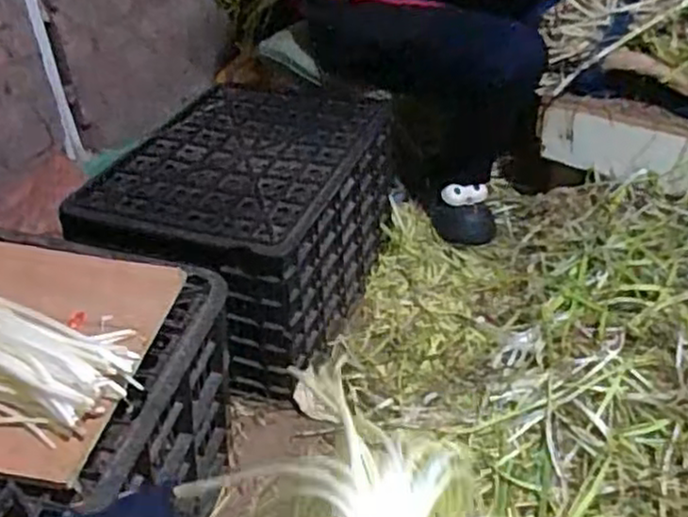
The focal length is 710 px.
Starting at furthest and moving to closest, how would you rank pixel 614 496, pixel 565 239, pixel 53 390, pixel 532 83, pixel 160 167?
pixel 532 83 → pixel 565 239 → pixel 160 167 → pixel 614 496 → pixel 53 390

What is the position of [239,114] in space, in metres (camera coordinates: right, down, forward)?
(-0.179, -0.247, 1.219)

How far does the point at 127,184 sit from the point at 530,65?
2.598 feet

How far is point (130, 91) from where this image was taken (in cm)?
171.0

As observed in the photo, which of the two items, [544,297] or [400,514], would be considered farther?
[544,297]

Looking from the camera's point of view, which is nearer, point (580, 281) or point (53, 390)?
point (53, 390)

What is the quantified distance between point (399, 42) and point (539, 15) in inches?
11.41

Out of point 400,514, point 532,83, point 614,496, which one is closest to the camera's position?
point 400,514

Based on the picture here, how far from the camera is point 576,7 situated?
1343mm

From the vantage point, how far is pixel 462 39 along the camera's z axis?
131.9 centimetres

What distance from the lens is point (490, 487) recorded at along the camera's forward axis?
899 millimetres

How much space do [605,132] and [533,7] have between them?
0.319 meters

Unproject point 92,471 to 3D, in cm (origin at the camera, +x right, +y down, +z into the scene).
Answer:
(-20.9, 17.7, 59.2)

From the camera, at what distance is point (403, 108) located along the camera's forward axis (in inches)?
58.25

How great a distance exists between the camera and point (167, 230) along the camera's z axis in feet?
3.029

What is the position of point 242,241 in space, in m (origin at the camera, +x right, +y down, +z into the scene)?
(-0.127, -0.021, 0.889)

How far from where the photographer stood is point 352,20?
136.8 cm

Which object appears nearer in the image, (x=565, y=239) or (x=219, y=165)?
(x=219, y=165)

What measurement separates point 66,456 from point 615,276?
0.801 metres

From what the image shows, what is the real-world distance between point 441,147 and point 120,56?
2.580 feet

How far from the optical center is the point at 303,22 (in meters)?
1.487

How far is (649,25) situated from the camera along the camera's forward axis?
48.14 inches

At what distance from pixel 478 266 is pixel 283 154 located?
41.9cm
